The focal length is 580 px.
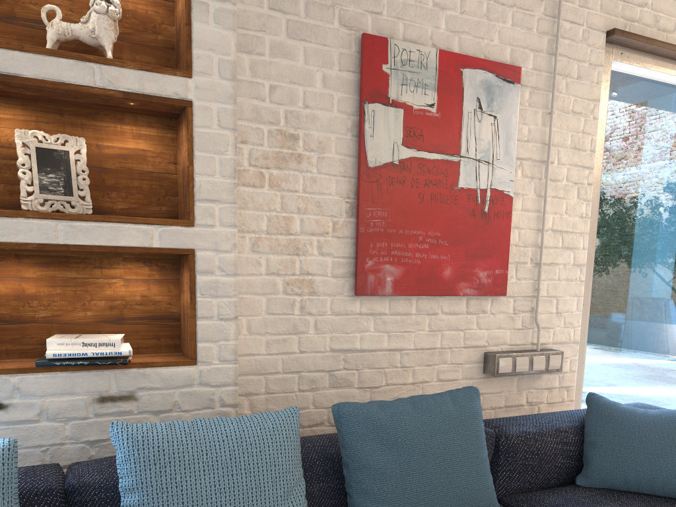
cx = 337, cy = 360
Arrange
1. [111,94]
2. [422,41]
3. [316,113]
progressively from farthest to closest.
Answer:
1. [422,41]
2. [316,113]
3. [111,94]

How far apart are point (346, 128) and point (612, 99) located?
4.97 feet

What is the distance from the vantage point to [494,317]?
8.46 ft

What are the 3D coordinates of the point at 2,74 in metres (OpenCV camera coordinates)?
(-0.90, -0.76, 1.54)

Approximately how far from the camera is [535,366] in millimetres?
2611

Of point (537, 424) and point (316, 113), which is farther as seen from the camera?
point (537, 424)

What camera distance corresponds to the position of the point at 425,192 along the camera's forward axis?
2295 millimetres

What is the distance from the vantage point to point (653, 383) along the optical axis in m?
3.25

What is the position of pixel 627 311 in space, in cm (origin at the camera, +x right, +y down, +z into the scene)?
(155, -26, 307)

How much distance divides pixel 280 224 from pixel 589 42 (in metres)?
1.69

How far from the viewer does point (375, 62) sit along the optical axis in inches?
83.6

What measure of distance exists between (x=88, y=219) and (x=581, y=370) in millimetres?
2360

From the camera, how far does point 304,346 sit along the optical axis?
7.25ft

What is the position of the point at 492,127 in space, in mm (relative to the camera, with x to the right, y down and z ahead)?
(638, -967, 2381)

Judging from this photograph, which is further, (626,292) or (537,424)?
(626,292)

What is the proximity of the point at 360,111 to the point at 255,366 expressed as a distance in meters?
1.02

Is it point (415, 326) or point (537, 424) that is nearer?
point (537, 424)

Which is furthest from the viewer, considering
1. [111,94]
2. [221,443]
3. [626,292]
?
[626,292]

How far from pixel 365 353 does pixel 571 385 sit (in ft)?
3.85

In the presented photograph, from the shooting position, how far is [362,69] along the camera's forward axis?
2.11m

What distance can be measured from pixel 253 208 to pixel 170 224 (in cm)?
37

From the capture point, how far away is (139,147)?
1861 millimetres

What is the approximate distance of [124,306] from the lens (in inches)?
75.3
